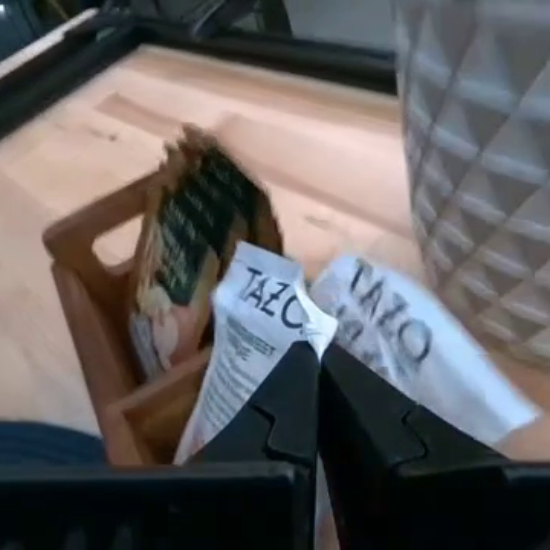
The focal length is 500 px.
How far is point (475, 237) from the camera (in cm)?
14.2
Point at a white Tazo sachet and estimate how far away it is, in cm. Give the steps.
Position in the image: (399, 330)
Opposite edges: (323, 272), (523, 424)
Size in the image = √((523 - 323)² + (424 - 272)²) = 251 px
Actual size ≈ 5.9 cm
Depth = focal length × actual size / size in the image = 500 × 5.9 / 251 = 11.8 cm
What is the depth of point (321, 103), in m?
0.325
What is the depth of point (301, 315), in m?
0.116
